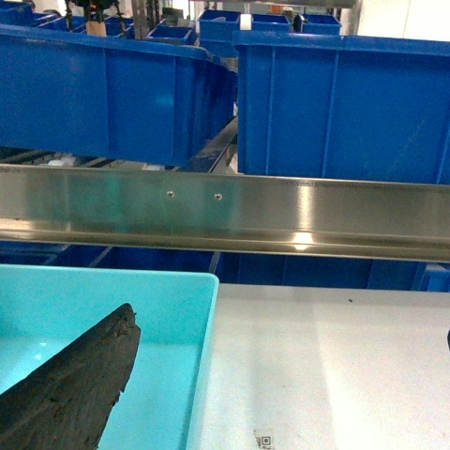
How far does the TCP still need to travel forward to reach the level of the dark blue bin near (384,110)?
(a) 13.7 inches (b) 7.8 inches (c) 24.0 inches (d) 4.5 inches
a
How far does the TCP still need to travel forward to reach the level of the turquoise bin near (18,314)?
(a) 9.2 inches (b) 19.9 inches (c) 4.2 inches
a
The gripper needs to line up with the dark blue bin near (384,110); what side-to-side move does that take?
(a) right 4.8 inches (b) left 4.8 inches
a
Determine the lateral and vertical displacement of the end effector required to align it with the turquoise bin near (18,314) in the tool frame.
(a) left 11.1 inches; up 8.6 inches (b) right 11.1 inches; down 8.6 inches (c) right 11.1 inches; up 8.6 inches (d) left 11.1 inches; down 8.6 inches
d
